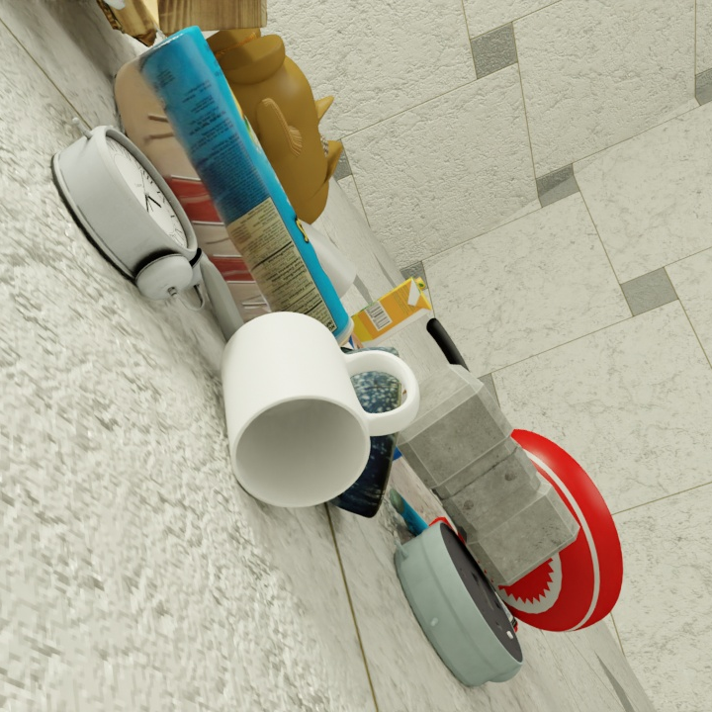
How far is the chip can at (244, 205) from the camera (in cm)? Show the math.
Edges: (178, 32), (343, 347)
Real size parallel to the image plane ≈ 23.9 cm
Apparent size = √((343 − 178)² + (347 − 32)²) = 356 px
Focal length ≈ 910 px
Distance from the camera = focal length × real size / apparent size = 910 × 23.9 / 356 = 61.1 cm
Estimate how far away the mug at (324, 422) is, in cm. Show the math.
Edges: (224, 409), (418, 409)
Real size parallel to the image plane ≈ 11.1 cm
Apparent size = 418 − 224 = 194 px
Distance from the camera = focal length × real size / apparent size = 910 × 11.1 / 194 = 52.1 cm
